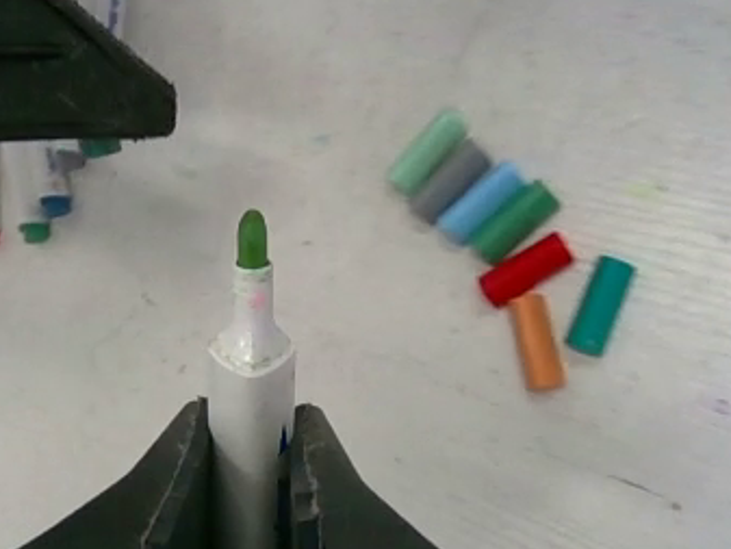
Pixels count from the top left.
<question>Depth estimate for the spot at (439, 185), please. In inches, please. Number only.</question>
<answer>11.5</answer>
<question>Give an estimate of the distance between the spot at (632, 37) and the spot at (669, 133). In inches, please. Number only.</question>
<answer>1.3</answer>
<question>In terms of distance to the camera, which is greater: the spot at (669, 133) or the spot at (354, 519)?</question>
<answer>spot at (669, 133)</answer>
